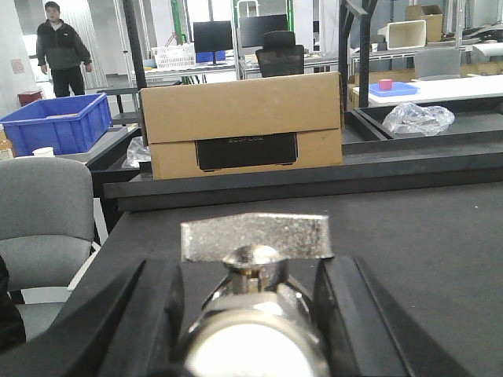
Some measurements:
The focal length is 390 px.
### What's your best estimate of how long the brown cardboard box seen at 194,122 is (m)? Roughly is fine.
0.45

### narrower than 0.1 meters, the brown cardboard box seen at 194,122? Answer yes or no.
no

